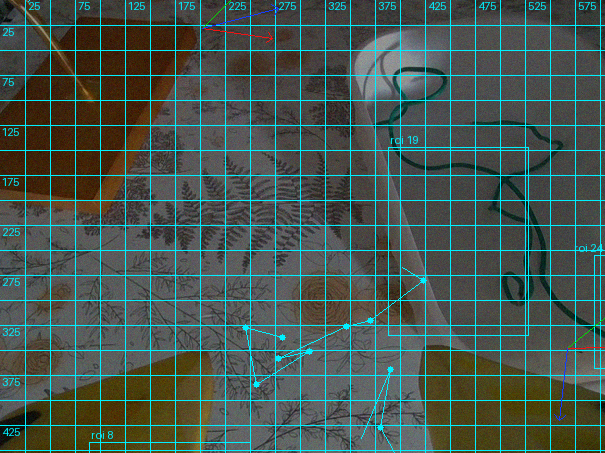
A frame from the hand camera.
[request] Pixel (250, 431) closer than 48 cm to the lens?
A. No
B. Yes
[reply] B.
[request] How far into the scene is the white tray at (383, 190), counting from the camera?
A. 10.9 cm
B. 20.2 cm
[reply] B.
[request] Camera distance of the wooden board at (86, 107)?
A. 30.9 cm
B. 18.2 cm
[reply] A.
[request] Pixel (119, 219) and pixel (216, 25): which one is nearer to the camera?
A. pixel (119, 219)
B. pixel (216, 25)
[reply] A.
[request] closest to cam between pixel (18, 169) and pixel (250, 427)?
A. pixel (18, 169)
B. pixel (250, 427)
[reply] B.
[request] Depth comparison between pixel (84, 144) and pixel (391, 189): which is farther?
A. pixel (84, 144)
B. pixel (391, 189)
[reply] A.
